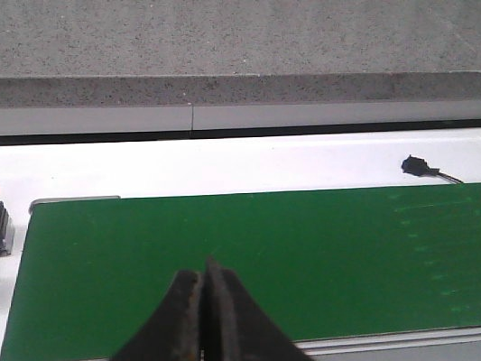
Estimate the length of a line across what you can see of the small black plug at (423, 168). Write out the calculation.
Actual span ≈ 4.4 cm
Endpoints: (402, 162), (438, 173)
Span in pixels = √((438 - 402)² + (173 - 162)²) = 38 px
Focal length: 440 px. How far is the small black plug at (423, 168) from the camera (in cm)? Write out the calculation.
Distance from the camera = focal length · actual span / span in pixels = 440 · 4.4 / 38 = 50.9 cm
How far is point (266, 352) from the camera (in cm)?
7.3
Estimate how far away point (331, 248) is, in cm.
37.9
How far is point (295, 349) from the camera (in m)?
0.075
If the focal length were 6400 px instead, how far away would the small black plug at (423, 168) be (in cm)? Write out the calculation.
Distance from the camera = focal length · actual span / span in pixels = 6400 · 4.4 / 38 = 741.1 cm
